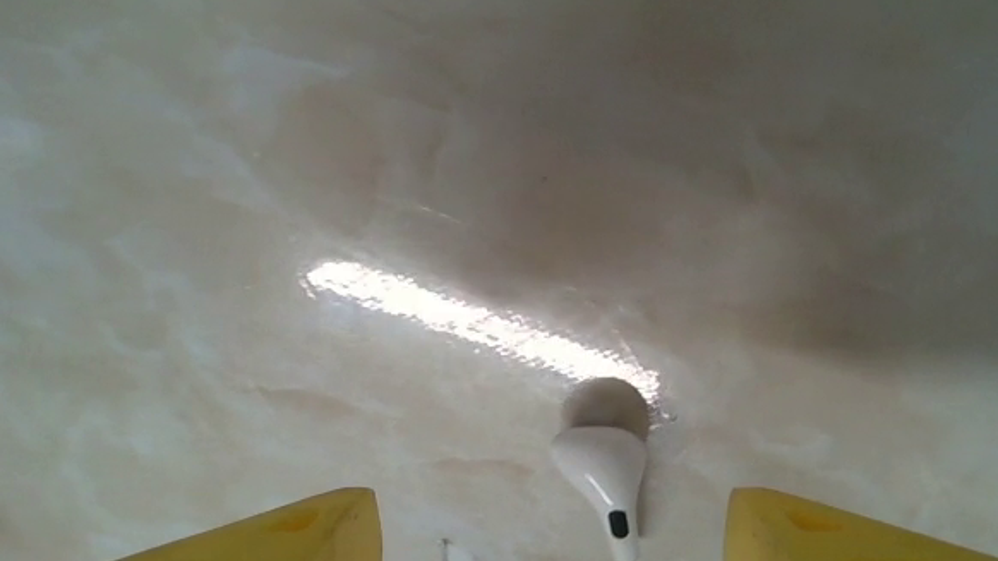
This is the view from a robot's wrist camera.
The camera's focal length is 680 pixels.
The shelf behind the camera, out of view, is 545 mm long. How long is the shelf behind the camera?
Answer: 545 mm long
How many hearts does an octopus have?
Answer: An octopus has three hearts.
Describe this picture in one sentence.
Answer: A white earbud lies on a shiny, marbled beige surface beside a bright streak of reflected light, with two yellow gripper fingers at the bottom edge.
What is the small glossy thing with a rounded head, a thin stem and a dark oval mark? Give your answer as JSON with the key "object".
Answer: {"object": "earbud"}
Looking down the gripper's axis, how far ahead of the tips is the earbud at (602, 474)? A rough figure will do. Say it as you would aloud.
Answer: nineteen millimetres
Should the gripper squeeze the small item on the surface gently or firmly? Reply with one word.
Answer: Gently
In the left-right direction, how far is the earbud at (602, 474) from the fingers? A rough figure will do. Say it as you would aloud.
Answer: right: nine millimetres
